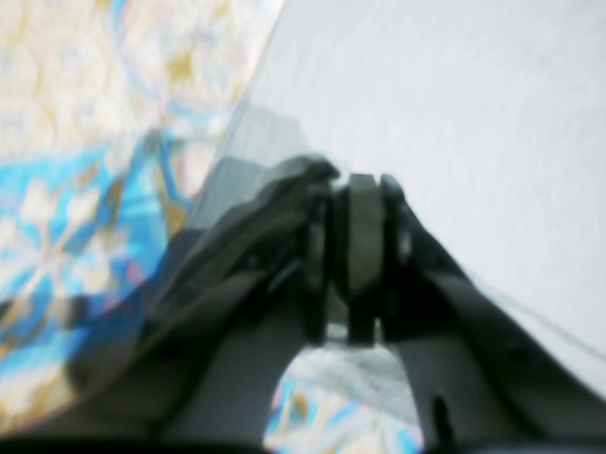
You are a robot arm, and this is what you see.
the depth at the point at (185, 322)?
approx. 7.3 cm
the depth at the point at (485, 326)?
approx. 6.6 cm
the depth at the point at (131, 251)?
approx. 20.3 cm
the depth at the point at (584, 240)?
approx. 28.7 cm
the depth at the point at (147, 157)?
approx. 21.2 cm
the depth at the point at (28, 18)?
approx. 20.9 cm
